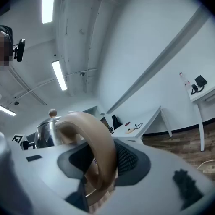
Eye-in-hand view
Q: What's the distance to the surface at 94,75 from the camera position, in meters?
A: Approximately 2.64 m.
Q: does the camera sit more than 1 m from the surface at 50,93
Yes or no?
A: yes
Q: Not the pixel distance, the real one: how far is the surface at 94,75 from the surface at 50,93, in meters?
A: 2.35 m or so.
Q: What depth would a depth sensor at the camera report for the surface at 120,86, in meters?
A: Depth: 1.78 m.
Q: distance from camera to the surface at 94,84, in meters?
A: It's 3.26 m away.
